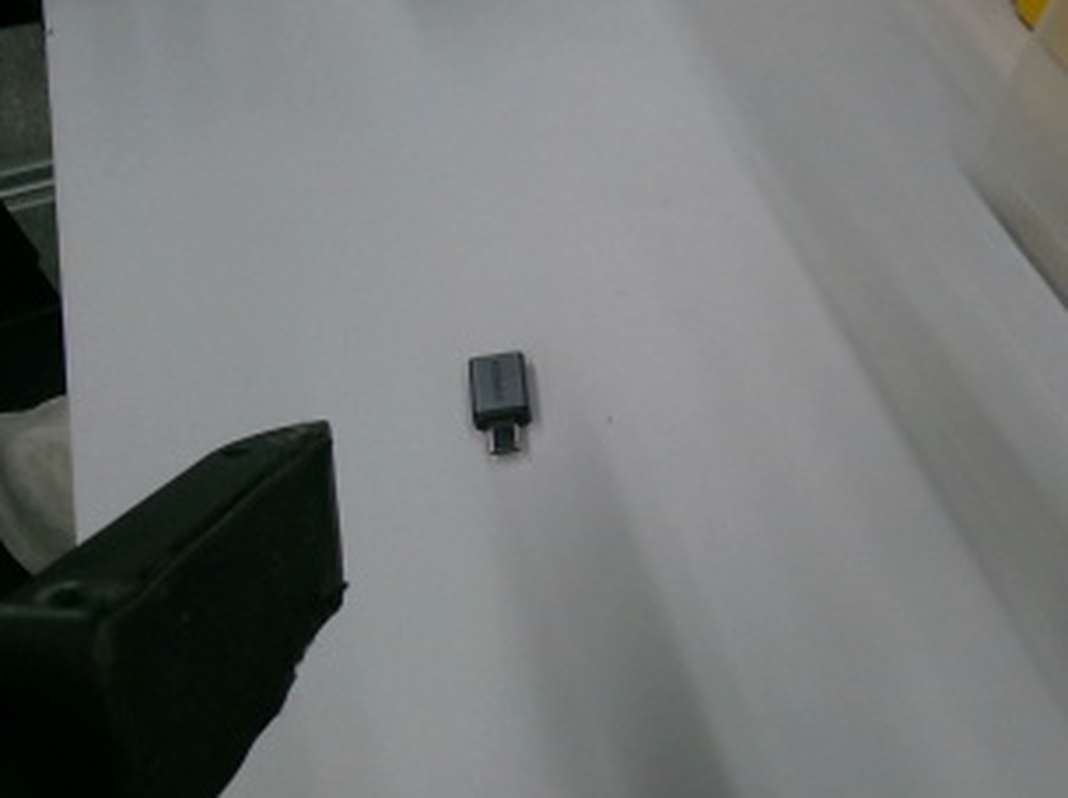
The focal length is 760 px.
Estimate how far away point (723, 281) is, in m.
0.22
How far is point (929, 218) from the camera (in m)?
0.23
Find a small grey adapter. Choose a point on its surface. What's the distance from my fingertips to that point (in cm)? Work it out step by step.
Where the fingertips would meet: pixel (692, 432), depth ≈ 11.2 cm
Small grey adapter: pixel (495, 393), depth ≈ 19.3 cm
Forward = object depth - fingertip depth = 19.3 - 11.2 = 8.1 cm
Right of the fingertips ≈ -4.3 cm
Down from the fingertips ≈ -0.5 cm
Total distance = √(forward² + right² + down²) = √(8.1² + (-4.3)² + (-0.5)²) = 9.2 cm
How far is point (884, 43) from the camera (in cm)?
25.9
